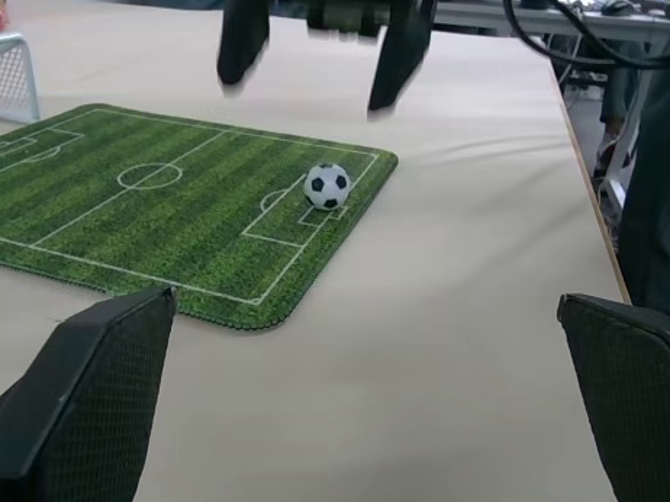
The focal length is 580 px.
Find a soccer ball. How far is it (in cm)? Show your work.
Position in the image: (329, 184)
Opposite edges: (316, 208), (337, 166)
Span in pixels = √((337 − 316)² + (208 − 166)²) = 47 px
Real span ≈ 2.3 cm
Depth = focal length × real span / span in pixels = 580 × 2.3 / 47 = 28.4 cm
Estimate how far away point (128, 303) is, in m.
0.09
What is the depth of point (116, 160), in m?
0.33
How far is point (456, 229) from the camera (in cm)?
28.1
